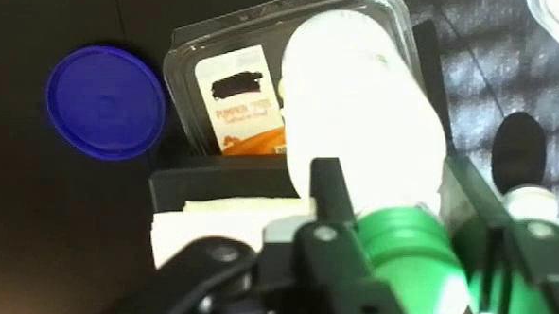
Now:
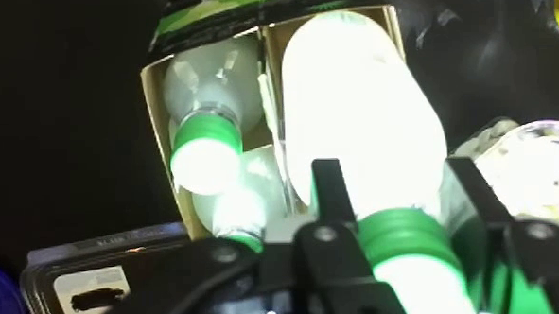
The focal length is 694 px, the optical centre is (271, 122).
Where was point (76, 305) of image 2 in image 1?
[216, 92]
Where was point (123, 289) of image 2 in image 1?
[262, 73]
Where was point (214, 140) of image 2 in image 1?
out of view
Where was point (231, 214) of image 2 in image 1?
out of view
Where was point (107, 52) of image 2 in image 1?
out of view
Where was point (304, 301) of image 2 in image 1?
on the gripper
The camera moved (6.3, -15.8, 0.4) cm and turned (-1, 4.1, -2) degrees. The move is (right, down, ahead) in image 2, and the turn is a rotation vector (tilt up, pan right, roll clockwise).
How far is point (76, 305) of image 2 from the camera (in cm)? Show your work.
Match in image 1: (216, 92)
Lens distortion: small
Without the rotation = (216, 92) rotated by (1, -4.1, 2) degrees = (167, 77)
Parallax in y = 77 - 305 = -228 px
Pixels from centre = 77 - 122 = -45 px
Depth = (focal length * move down - pixels from centre * move ahead) / parallax = (694 * (-15.8) - (-45) * 0.4) / (-228) = (-10965.2 - (-18)) / (-228) = -10947.2 / (-228) = 48.0 cm
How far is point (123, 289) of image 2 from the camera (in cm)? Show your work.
Match in image 1: (262, 73)
Lens distortion: small
Without the rotation = (262, 73) rotated by (1, -4.1, 2) degrees = (214, 59)
Parallax in y = 59 - 289 = -230 px
Pixels from centre = 59 - 122 = -63 px
Depth = (focal length * move down - pixels from centre * move ahead) / parallax = (694 * (-15.8) - (-63) * 0.4) / (-230) = (-10965.2 - (-25.2)) / (-230) = -10940 / (-230) = 47.6 cm
